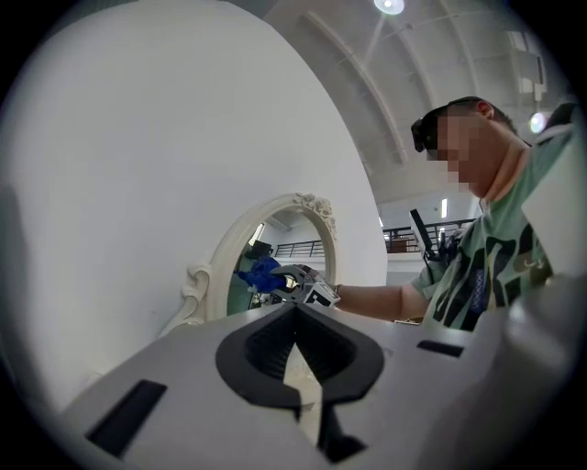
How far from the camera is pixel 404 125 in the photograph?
309.9 centimetres

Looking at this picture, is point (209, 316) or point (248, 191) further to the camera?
point (248, 191)

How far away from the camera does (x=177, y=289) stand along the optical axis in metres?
0.254

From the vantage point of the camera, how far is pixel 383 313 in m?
0.340

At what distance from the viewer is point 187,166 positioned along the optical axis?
0.288m

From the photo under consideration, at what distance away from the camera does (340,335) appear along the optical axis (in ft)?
0.207

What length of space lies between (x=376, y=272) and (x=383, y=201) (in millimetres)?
5220

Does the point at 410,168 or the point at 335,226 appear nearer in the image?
the point at 335,226

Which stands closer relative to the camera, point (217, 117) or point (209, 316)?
point (209, 316)

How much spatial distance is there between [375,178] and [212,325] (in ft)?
21.026

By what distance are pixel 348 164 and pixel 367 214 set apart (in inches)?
19.44

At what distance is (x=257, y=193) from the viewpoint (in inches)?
16.71

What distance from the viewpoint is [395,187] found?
15.083 feet

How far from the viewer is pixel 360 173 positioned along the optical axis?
129.0cm

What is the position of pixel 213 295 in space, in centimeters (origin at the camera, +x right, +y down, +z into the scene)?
(-18.7, 14.0, 27.8)

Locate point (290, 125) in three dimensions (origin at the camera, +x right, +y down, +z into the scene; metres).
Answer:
(-0.021, -0.540, 0.578)

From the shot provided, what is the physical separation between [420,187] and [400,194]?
2.705 ft
